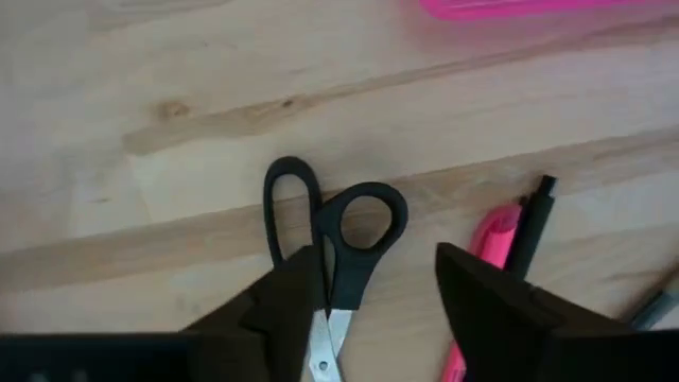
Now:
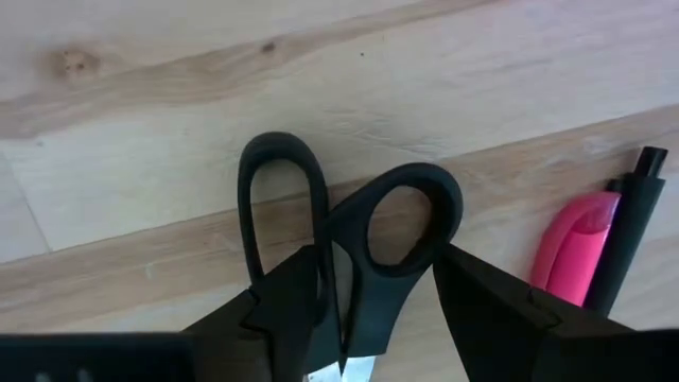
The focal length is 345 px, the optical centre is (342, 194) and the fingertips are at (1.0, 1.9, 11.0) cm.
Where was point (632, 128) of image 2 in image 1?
[537, 161]
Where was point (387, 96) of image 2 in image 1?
[365, 134]
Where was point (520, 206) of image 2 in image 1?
[456, 212]
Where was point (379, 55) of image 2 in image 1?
[359, 109]
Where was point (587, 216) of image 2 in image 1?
[498, 222]
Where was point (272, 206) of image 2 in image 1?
[288, 202]
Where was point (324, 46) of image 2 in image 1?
[323, 102]
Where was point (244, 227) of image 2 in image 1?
[267, 218]
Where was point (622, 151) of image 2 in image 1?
[530, 177]
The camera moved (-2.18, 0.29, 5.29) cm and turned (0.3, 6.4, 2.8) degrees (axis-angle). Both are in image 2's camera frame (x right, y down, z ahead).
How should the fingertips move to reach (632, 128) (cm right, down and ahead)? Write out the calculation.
In image 1: (537, 161)
Lens distortion: small
Corrected for the turn = (537, 161) rotated by (-0.3, -6.4, -2.8) degrees = (487, 156)
Parallax in x = 487 - 632 = -145 px
Pixels from centre = 487 - 342 = 145 px
Depth = (focal length * move right - pixels from centre * move ahead) / parallax = (345 * (-2.18) - 145 * 5.29) / (-145) = (-752.1 - 767.05) / (-145) = -1519.15 / (-145) = 10.5 cm
Right of the camera ~ 9.0 cm
Down from the camera ~ -2.0 cm
Offset = (right, down, depth) - fingertips = (9.0, -2.0, 10.5) - (1.0, 1.9, 11.0) = (8.0, -3.9, -0.5) cm
Is that point where the fingertips would close? no
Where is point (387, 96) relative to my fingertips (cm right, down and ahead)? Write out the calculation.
In image 1: (365, 134)
Lens distortion: small
Corrected for the turn = (365, 134) rotated by (-0.3, -6.4, -2.8) degrees = (324, 136)
Parallax in x = 324 - 387 = -63 px
Pixels from centre = 324 - 342 = -18 px
Depth = (focal length * move right - pixels from centre * move ahead) / parallax = (345 * (-2.18) - (-18) * 5.29) / (-63) = (-752.1 - (-95.22)) / (-63) = -656.88 / (-63) = 10.4 cm
Right of the camera = (x - centre x) * depth / focal length = (387 - 342) * 10.4 / 345 = 1.4 cm
Down from the camera = (y - centre y) * depth / focal length = (96 - 194) * 10.4 / 345 = -3.0 cm
Offset = (right, down, depth) - fingertips = (1.4, -3.0, 10.4) - (1.0, 1.9, 11.0) = (0.4, -4.9, -0.6) cm
Is that point where the fingertips would close? no
